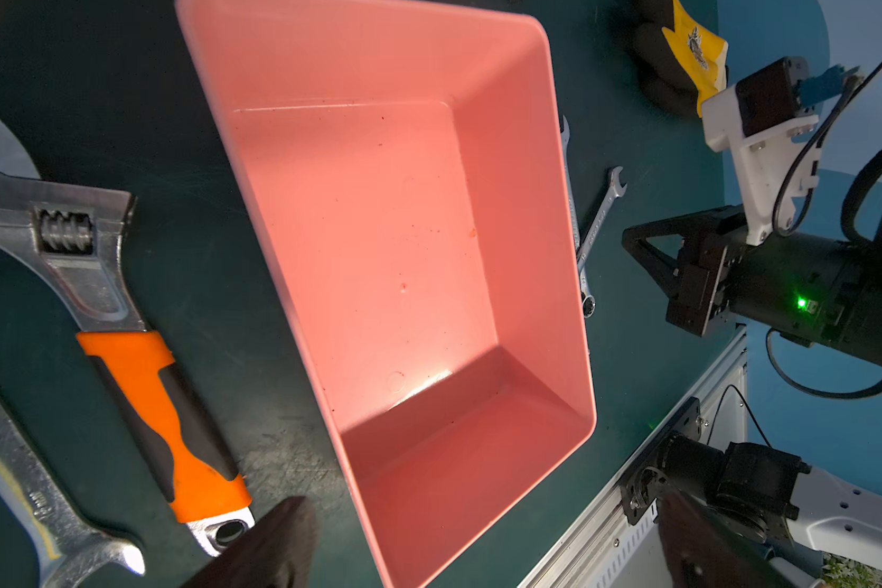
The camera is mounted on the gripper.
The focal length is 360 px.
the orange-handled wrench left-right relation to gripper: left
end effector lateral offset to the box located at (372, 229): left 7.3 centimeters
